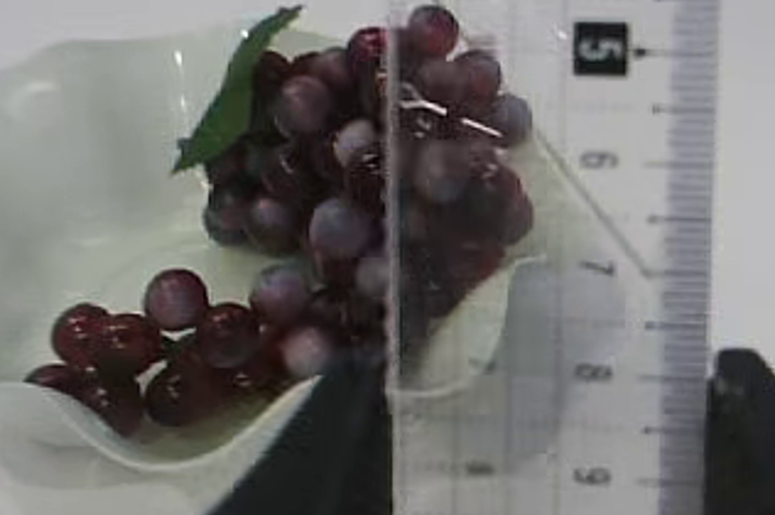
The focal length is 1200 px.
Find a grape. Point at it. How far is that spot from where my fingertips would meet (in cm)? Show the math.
Where the fingertips would meet: pixel (540, 385), depth ~ 12.1 cm
Grape: pixel (172, 295), depth ~ 35.7 cm
Forward = object depth - fingertip depth = 35.7 - 12.1 = 23.6 cm
Right of the fingertips ~ -11.1 cm
Down from the fingertips ~ 2.3 cm
Distance = sqrt(forward**2 + right**2 + down**2) = sqrt(23.6**2 + (-11.1)**2 + 2.3**2) = 26.2 cm
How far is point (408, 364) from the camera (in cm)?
12.1
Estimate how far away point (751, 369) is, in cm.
11.0
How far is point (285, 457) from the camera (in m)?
0.095
